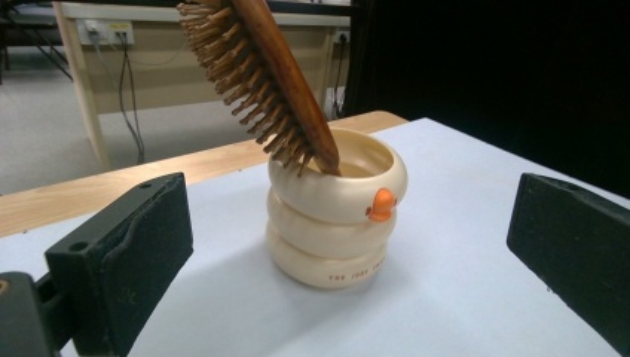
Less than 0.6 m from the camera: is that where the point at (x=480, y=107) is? No
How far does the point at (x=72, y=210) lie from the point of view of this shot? 0.319 m
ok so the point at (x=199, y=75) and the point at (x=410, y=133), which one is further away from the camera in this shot The point at (x=199, y=75)
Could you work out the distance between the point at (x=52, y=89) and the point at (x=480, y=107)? 2.917 m
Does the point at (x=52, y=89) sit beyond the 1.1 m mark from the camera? Yes
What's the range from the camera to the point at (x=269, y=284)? 0.247 m
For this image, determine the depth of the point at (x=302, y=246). 0.226 m
